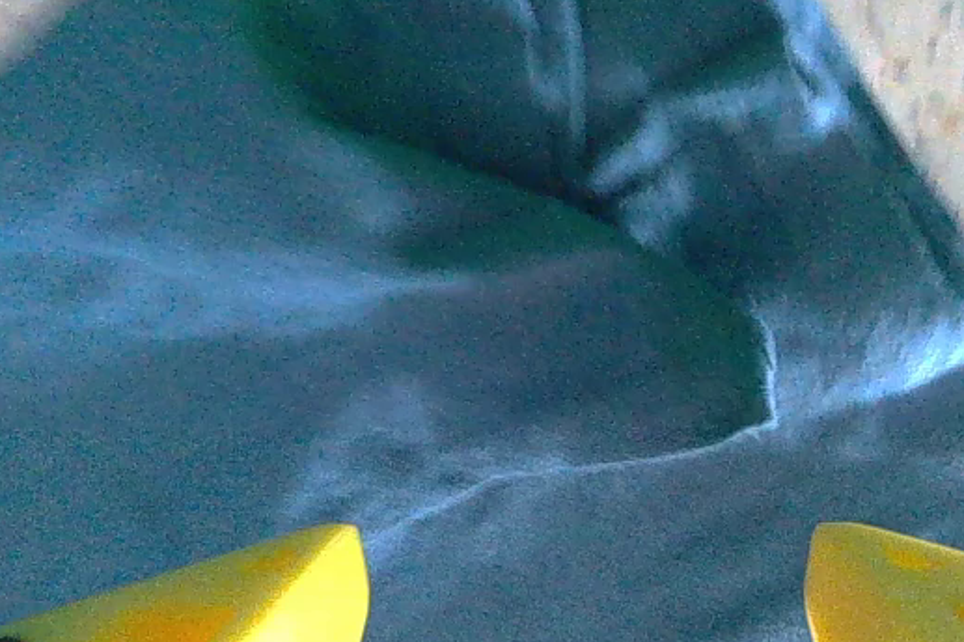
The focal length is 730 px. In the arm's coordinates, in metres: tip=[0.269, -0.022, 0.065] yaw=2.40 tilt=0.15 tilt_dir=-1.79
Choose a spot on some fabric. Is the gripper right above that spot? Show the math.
Fabric: at (454, 202)
Going straight down, the gripper lands at: (602, 390)
Gap right in the image ~ -0.026 m
Gap up in the image ~ 0.036 m
Image right, in the arm's axes = (cos(yaw), sin(yaw)) = (cos(2.40), sin(2.40)) = (-0.737, 0.675)
Image up, in the arm's axes = (-sin(yaw), cos(yaw)) = (-0.675, -0.737)
Move = gap right * image right + gap up * image up = -0.026 * (-0.737, 0.675) + 0.036 * (-0.675, -0.737) = (-0.005, -0.044) m
New position = tip + move = (0.269, -0.022) + (-0.005, -0.044) = (0.264, -0.066) m
Distance to move = sqrt((-0.005)**2 + (-0.044)**2) = 0.044 m
Lined up (within 0.02 m)? 0.044 >= 0.02, so no
